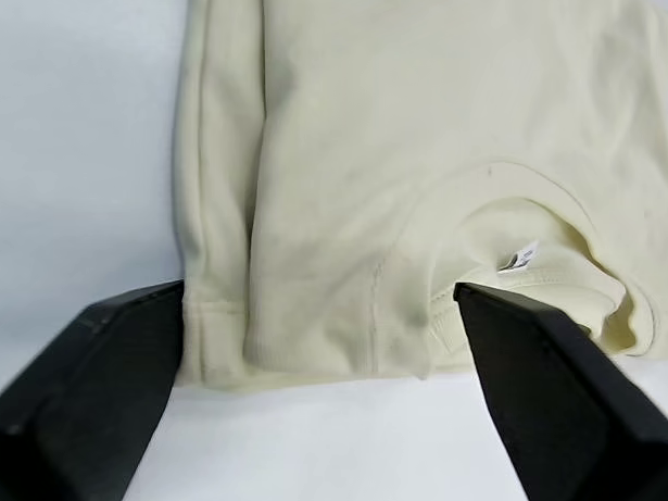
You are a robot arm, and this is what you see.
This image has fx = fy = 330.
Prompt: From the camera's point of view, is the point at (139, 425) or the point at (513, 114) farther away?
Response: The point at (513, 114).

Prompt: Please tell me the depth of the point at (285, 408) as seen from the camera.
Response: 10.6 cm.

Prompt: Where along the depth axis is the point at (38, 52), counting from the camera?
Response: 8.0 cm.

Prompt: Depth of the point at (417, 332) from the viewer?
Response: 10.9 cm.

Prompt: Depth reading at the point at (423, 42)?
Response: 11.8 cm.

